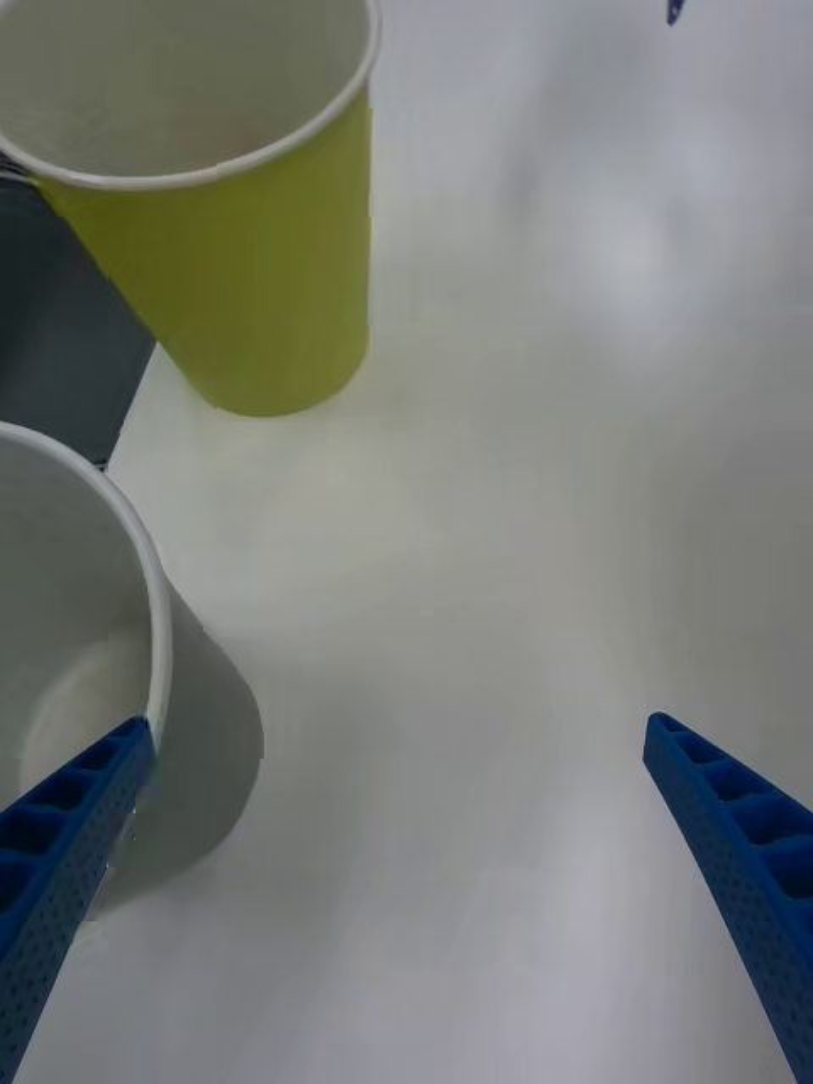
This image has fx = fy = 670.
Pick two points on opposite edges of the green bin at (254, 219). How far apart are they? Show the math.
True size ≈ 17.8 cm
Opposite edges: (53, 208), (368, 208)
Size in pixels = 368 − 53 = 315 px
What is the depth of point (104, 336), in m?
1.510
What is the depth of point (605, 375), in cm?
51.8
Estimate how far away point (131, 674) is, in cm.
41.2
